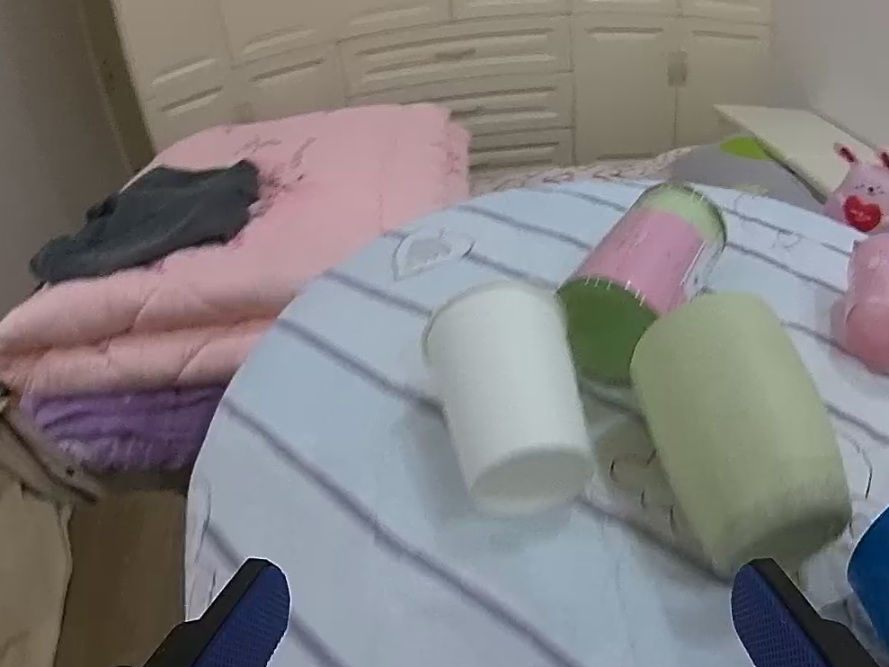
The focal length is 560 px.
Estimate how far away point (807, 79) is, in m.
1.446
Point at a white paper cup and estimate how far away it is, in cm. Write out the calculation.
Pixel: (496, 344)
Edge pixels: (478, 287), (548, 506)
Span in the image = √((548 - 478)² + (506 - 287)²) = 230 px
True span ≈ 10.0 cm
Depth = focal length × true span / span in the image = 560 × 10.0 / 230 = 24.3 cm
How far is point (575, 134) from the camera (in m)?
1.843
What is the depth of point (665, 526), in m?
0.225
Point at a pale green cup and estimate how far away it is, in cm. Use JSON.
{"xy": [741, 429], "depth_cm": 18.6}
